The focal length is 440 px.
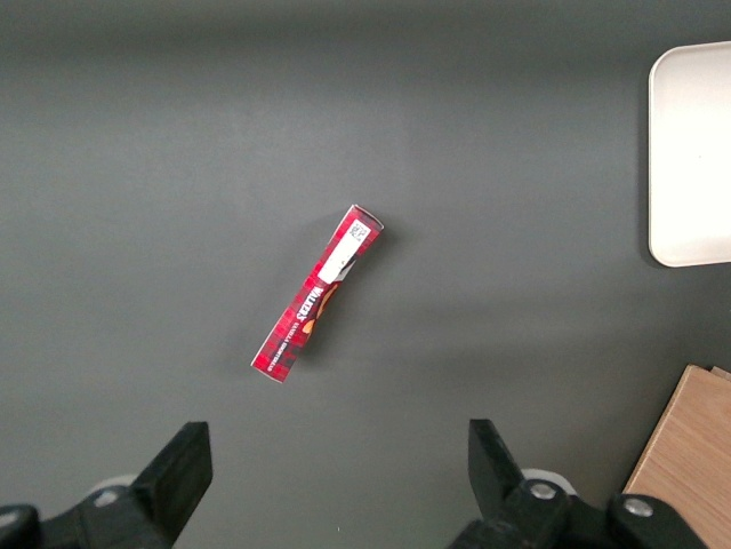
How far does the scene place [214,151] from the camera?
0.539 m

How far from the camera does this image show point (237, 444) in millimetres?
601

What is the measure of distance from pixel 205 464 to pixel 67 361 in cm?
56.3

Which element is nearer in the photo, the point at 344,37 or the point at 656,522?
the point at 656,522

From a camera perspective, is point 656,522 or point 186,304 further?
point 186,304

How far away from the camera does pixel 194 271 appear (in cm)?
56.2

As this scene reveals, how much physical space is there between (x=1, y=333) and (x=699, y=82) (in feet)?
2.868

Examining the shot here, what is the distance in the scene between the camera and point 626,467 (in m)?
0.611

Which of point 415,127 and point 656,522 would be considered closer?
point 656,522

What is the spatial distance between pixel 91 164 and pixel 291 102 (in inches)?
10.15

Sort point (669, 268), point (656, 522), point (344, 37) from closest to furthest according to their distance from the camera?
point (656, 522), point (344, 37), point (669, 268)

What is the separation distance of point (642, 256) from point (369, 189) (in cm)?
35.9

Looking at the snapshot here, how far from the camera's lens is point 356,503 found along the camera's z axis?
618mm

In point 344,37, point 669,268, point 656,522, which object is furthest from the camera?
point 669,268

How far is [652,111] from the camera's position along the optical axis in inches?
20.92

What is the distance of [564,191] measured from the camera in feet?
1.796

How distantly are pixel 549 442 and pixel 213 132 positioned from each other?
0.598 meters

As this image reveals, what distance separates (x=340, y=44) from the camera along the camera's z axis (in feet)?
1.701

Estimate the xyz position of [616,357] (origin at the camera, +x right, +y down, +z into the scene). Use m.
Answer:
(0.327, 0.102, 0.582)

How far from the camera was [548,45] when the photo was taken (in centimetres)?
51.9

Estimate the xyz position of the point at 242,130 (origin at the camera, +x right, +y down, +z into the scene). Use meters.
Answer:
(-0.153, -0.181, 0.535)

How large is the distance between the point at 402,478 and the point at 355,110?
1.606 feet

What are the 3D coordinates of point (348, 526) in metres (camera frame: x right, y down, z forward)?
(-0.028, 0.348, 0.624)
